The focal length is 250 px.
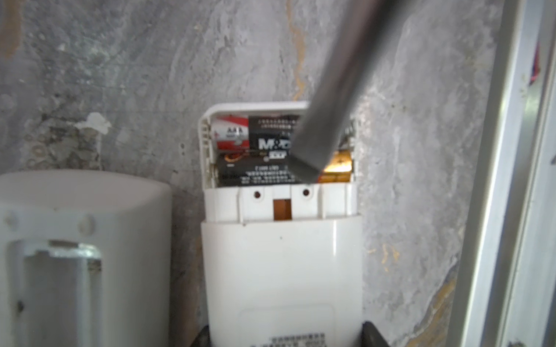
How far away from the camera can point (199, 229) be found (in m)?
0.09

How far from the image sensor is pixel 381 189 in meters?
0.10

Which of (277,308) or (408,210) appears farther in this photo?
(408,210)

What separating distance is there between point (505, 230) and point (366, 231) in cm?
6.1

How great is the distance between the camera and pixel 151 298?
7.8 centimetres

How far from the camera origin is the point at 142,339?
2.98 inches

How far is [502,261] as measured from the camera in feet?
0.33

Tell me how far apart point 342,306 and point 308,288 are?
13 mm

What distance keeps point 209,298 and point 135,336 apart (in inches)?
0.97

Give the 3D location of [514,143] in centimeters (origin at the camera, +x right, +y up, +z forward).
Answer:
(9.6, 1.1, 9.8)

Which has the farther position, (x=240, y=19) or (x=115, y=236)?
(x=240, y=19)

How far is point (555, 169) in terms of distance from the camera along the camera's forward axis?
99mm

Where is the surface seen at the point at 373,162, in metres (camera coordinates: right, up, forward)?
(0.037, 0.004, 0.095)

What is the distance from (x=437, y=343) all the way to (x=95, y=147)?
0.503 feet

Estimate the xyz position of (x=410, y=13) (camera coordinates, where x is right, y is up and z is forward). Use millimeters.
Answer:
(49, 54, 94)

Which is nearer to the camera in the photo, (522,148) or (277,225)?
(277,225)

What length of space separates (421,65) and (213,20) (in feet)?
0.25

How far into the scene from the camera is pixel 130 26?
0.09m

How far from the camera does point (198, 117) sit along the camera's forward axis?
0.09m

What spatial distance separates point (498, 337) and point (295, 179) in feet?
0.38

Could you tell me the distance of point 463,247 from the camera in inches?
3.86
